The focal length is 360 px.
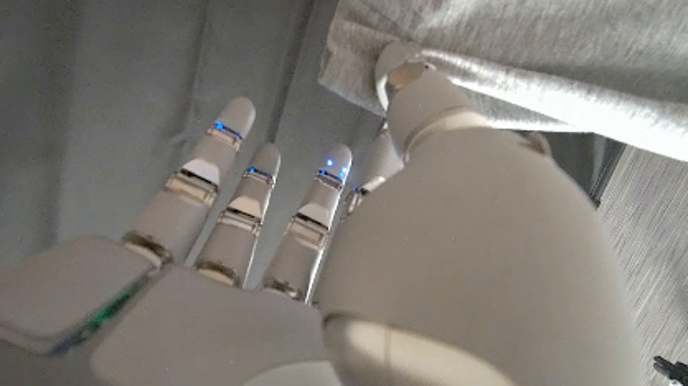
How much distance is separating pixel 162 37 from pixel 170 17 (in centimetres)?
1.7

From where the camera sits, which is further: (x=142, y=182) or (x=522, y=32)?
(x=142, y=182)

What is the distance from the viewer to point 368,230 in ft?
0.199

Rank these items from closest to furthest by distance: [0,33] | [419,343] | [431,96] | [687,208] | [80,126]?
[419,343]
[431,96]
[0,33]
[80,126]
[687,208]

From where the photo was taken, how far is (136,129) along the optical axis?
0.308m

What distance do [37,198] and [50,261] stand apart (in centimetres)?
29.6

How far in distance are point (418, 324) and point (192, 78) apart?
329 mm

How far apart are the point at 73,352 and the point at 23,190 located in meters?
0.313

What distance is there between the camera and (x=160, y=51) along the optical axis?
0.981 ft

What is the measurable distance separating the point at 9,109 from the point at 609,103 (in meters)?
0.359

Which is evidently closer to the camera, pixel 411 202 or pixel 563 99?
pixel 411 202

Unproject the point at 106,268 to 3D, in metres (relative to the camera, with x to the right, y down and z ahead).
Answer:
(-0.046, 0.013, 0.065)

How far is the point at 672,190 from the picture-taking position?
5.282 ft

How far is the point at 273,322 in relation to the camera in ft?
0.214

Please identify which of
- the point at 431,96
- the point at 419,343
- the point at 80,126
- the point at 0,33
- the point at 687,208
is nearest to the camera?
the point at 419,343

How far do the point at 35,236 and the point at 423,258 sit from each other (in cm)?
36.4

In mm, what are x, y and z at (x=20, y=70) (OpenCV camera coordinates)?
(-238, -83, 246)

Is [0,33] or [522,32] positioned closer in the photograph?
[522,32]

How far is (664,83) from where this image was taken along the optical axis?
0.137m

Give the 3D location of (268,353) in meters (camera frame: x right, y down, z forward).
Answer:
(-0.013, 0.025, 0.060)

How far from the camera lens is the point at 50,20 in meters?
0.248

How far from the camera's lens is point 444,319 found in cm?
5.0

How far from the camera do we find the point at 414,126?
82 millimetres
